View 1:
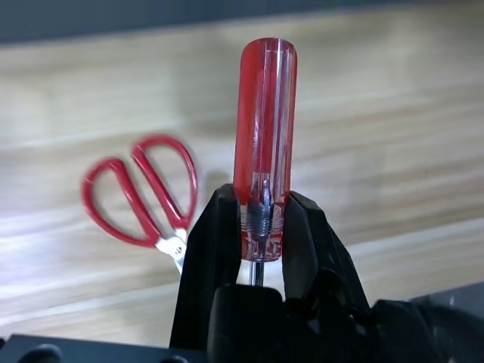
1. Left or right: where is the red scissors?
left
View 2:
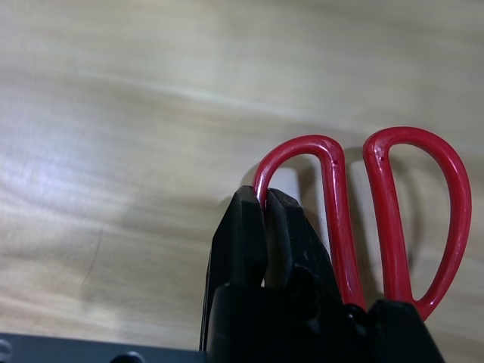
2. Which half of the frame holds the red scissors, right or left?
right
